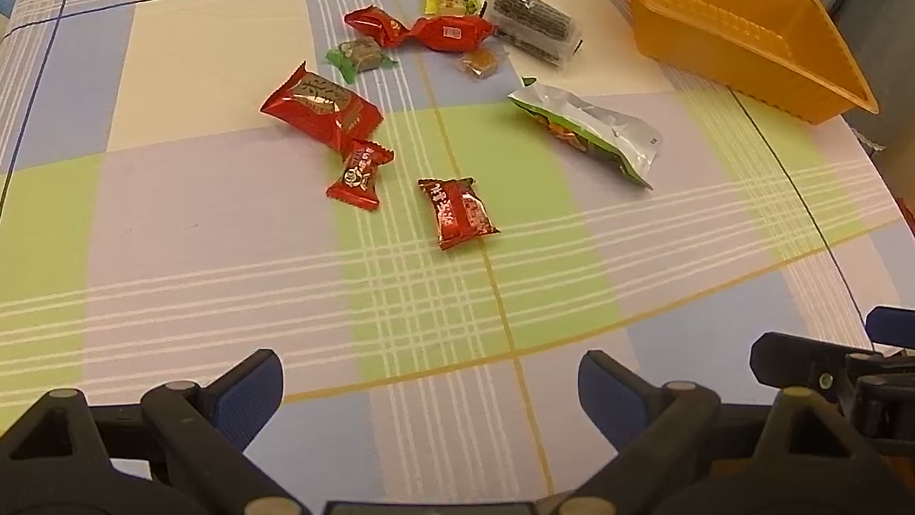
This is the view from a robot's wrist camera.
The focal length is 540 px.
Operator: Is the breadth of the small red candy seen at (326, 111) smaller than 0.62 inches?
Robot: No.
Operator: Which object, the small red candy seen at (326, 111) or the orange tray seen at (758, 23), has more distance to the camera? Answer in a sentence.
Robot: The orange tray sits farther back.
